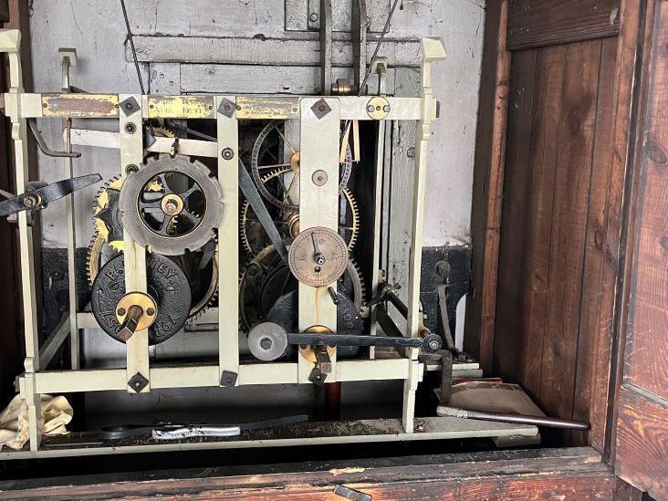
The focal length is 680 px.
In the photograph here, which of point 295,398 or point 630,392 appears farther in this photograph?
point 295,398

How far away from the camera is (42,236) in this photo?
2.22m

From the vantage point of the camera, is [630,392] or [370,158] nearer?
[630,392]

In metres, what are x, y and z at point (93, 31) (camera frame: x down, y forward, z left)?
(-0.70, 2.14, 0.77)

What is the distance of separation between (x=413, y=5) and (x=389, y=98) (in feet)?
2.68

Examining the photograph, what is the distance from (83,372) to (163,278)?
0.31 m

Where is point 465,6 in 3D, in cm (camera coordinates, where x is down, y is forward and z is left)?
(-84, 236, -45)

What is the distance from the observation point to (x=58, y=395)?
2020 millimetres

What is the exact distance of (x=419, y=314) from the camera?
182cm

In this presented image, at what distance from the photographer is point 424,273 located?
8.16ft

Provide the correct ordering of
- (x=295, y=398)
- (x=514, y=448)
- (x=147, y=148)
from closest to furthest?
(x=147, y=148) → (x=514, y=448) → (x=295, y=398)

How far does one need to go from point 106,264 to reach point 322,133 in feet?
2.14

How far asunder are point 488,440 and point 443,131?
1.05 m

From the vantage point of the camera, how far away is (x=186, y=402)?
8.10 ft

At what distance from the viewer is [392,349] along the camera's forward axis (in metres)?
2.30

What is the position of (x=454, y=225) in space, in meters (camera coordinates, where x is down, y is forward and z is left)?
(-0.09, 2.48, -0.43)

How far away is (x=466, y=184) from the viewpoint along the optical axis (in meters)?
2.47

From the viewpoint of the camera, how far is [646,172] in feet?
5.37

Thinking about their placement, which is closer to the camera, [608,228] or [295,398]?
[608,228]

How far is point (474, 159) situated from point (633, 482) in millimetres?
1183

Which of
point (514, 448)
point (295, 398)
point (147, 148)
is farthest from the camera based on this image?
point (295, 398)

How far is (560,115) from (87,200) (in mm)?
1522

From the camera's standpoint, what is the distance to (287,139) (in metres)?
1.97
